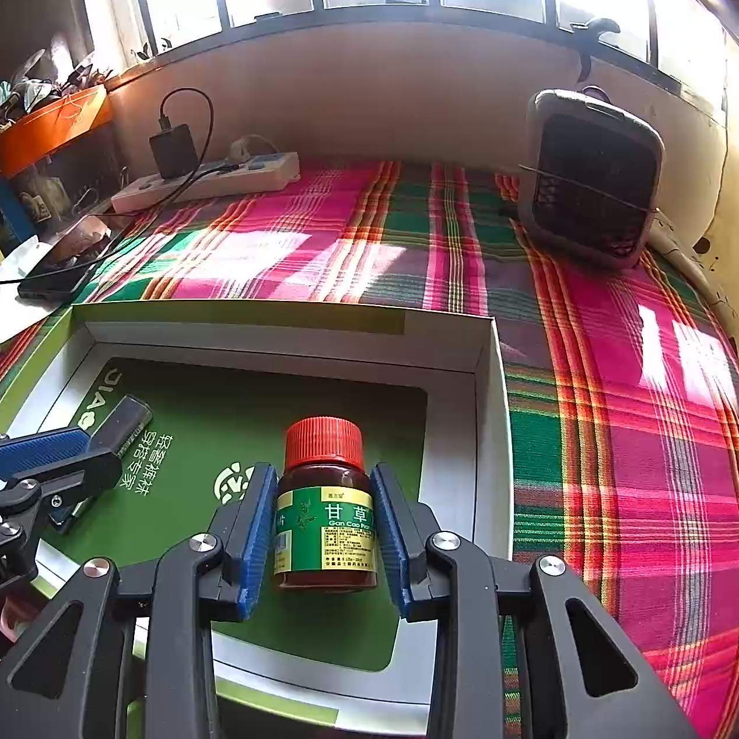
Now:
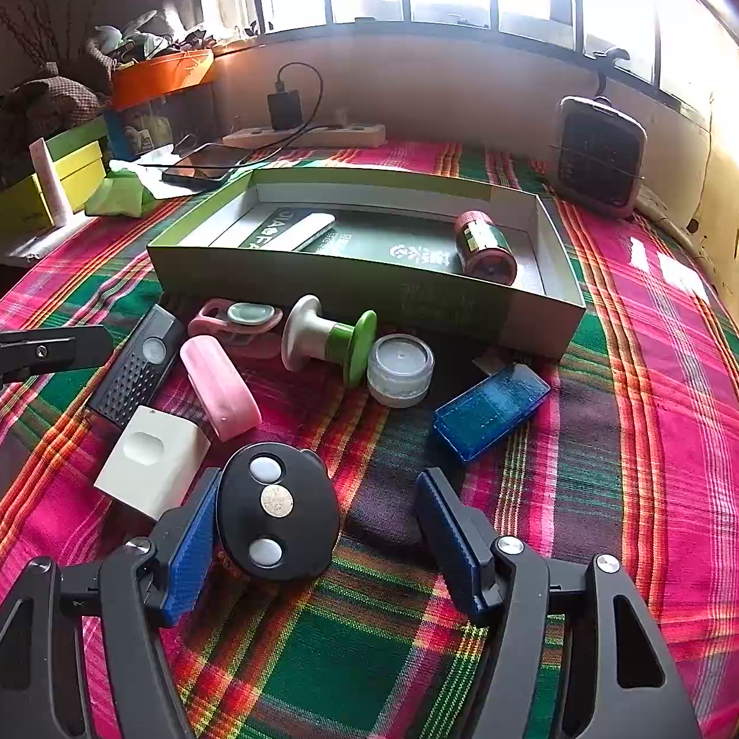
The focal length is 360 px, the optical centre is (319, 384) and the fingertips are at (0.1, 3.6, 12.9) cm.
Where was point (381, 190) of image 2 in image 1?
[234, 329]
